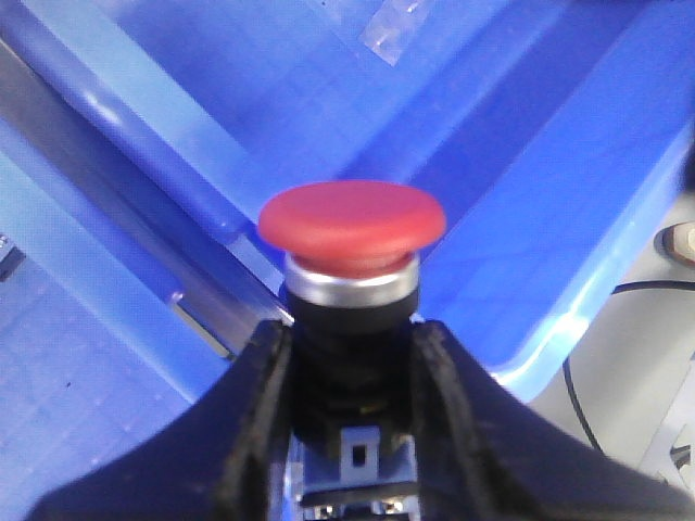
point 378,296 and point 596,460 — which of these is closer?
point 596,460

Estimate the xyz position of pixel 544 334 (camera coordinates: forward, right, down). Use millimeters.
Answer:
(186, 68, 34)

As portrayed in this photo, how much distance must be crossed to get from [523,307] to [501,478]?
0.491 feet

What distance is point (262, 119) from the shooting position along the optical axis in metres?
0.336

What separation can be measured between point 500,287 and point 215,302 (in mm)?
123

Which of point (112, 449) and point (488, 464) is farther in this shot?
point (112, 449)

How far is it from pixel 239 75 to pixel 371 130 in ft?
0.302

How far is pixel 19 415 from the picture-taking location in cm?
27.9

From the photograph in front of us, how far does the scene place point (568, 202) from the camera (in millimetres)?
253

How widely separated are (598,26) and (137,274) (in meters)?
0.408

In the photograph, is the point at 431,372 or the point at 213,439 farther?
the point at 431,372

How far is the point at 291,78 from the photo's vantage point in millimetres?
346

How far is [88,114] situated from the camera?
176mm

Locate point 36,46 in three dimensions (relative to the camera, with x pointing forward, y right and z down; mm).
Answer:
(168, -97, -59)

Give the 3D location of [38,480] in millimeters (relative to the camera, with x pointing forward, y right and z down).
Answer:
(278, -161, 127)

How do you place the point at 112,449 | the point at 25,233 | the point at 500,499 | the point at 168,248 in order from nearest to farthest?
1. the point at 500,499
2. the point at 25,233
3. the point at 168,248
4. the point at 112,449

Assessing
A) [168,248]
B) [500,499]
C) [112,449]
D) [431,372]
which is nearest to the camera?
[500,499]

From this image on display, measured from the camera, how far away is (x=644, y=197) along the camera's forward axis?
0.676 ft

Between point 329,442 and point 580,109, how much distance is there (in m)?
0.331

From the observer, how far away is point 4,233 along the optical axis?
0.148 metres

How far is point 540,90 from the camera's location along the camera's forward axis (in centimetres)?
39.7

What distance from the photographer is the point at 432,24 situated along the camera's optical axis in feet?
1.257
